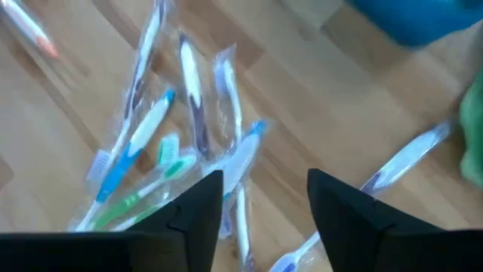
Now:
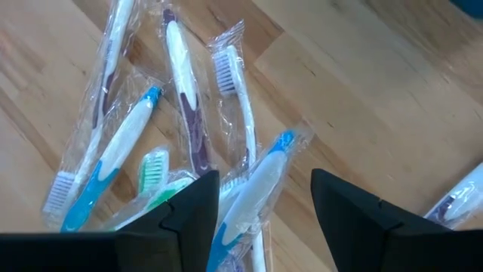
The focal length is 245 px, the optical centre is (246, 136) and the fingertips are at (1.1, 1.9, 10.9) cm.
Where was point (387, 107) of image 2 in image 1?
[338, 107]
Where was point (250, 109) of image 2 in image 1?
[239, 109]
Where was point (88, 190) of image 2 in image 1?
[120, 164]
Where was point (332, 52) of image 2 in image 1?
[300, 67]
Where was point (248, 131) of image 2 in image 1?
[237, 124]
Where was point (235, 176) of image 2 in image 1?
[225, 154]
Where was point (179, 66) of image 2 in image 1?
[189, 75]
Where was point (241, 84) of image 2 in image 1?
[233, 89]
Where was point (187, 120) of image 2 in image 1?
[193, 114]
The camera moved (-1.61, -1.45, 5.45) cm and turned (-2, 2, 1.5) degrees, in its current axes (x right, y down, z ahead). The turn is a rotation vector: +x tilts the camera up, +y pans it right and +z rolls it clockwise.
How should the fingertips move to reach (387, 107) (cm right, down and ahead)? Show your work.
In image 1: (338, 107)
Lens distortion: small
Corrected for the turn = (338, 107) rotated by (2, -2, -1.5) degrees = (328, 96)
Shift in x = 328 - 387 = -59 px
Pixels from centre = 328 - 246 = 82 px
Depth = (focal length * move right - pixels from centre * move ahead) / shift = (245 * (-1.61) - 82 * 5.45) / (-59) = (-394.45 - 446.9) / (-59) = -841.35 / (-59) = 14.3 cm
Right of the camera = (x - centre x) * depth / focal length = (387 - 246) * 14.3 / 245 = 8.2 cm
Down from the camera = (y - centre y) * depth / focal length = (107 - 136) * 14.3 / 245 = -1.7 cm
From the fingertips = (right, down, depth) - fingertips = (8.2, -1.7, 14.3) - (1.1, 1.9, 10.9) = (7.1, -3.6, 3.4) cm
Between the fingers? no
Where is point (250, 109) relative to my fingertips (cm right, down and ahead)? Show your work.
In image 1: (239, 109)
Lens distortion: small
Corrected for the turn = (239, 109) rotated by (2, -2, -1.5) degrees = (230, 101)
Shift in x = 230 - 250 = -20 px
Pixels from centre = 230 - 246 = -16 px
Depth = (focal length * move right - pixels from centre * move ahead) / shift = (245 * (-1.61) - (-16) * 5.45) / (-20) = (-394.45 - (-87.2)) / (-20) = -307.25 / (-20) = 15.4 cm
Right of the camera = (x - centre x) * depth / focal length = (250 - 246) * 15.4 / 245 = 0.3 cm
Down from the camera = (y - centre y) * depth / focal length = (109 - 136) * 15.4 / 245 = -1.7 cm
From the fingertips = (right, down, depth) - fingertips = (0.3, -1.7, 15.4) - (1.1, 1.9, 10.9) = (-0.8, -3.6, 4.5) cm
Between the fingers? no
